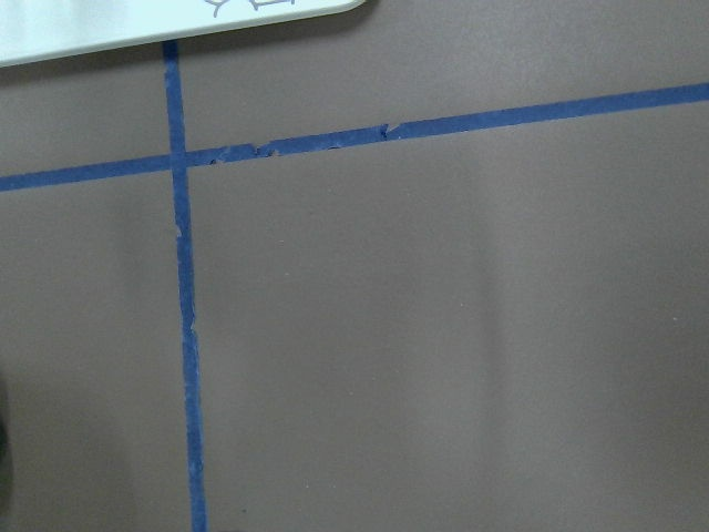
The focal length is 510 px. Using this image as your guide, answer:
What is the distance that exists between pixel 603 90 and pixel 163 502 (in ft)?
1.165

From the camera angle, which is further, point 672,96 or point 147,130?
point 147,130

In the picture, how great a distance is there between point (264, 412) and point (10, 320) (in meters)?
0.176

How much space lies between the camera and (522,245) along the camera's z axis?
0.294 m

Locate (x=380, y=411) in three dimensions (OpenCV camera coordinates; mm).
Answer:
(14, 85, 297)

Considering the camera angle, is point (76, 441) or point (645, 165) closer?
point (645, 165)

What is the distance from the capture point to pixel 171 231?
319 mm

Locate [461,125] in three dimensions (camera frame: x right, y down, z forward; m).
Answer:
(0.062, -0.082, 0.303)

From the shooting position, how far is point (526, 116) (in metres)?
0.299

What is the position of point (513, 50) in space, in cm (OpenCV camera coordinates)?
(9.3, -12.6, 30.3)

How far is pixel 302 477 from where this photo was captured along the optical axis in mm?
299

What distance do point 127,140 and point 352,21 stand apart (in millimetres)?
160

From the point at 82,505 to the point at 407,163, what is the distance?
0.288 metres

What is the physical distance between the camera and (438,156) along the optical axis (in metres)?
0.303

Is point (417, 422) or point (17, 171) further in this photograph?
point (17, 171)

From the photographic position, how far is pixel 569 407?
0.285 metres

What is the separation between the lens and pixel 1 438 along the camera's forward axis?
32.2cm

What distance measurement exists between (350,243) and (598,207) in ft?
0.470

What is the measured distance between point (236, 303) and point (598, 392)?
21.4 cm

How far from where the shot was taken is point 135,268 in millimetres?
320

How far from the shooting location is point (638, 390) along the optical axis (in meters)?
0.282
